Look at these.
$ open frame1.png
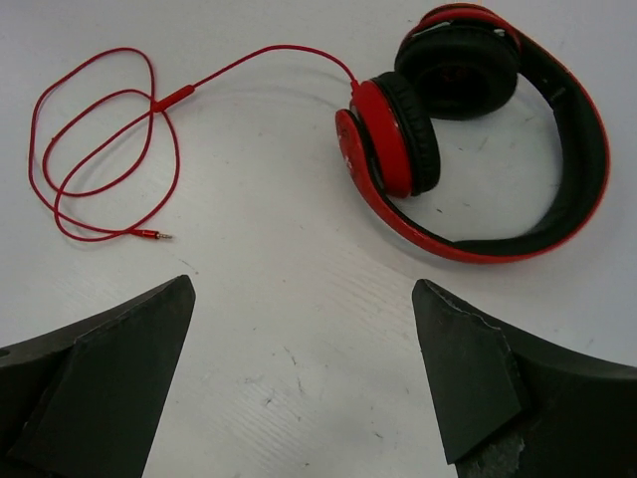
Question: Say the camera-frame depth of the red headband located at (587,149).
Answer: Roughly 281 mm from the viewpoint.

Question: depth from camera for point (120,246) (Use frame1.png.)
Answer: It's about 329 mm away.

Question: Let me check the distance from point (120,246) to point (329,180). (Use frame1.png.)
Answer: Straight line: 185 mm.

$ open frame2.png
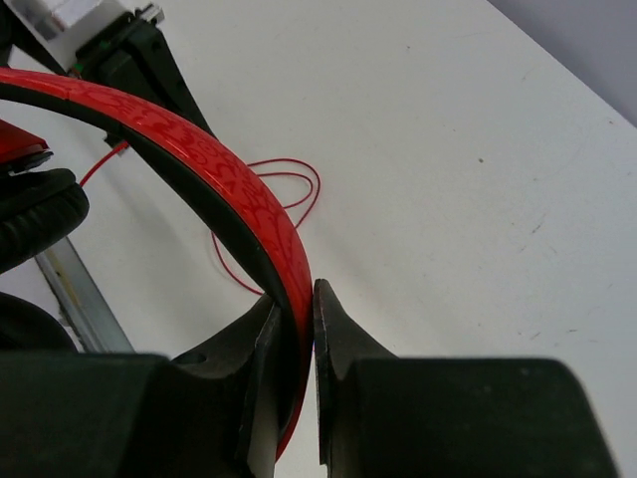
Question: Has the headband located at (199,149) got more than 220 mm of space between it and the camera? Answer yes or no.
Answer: No

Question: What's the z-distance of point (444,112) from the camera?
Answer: Its depth is about 541 mm.

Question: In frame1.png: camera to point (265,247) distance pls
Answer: That's 316 mm.

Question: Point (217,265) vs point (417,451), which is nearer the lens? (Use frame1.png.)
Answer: Pretty sure it's point (417,451).

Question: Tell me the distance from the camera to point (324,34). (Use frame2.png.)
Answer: Point (324,34) sits about 582 mm away.

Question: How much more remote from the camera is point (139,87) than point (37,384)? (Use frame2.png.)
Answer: It's 238 mm farther away.

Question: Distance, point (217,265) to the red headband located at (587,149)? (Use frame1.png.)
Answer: 294 mm

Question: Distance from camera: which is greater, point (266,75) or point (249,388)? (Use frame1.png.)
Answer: Point (266,75) is further.

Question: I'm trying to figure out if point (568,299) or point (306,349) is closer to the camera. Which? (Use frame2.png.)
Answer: Point (306,349) is nearer the lens.

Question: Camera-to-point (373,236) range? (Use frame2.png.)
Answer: Looks like 477 mm.

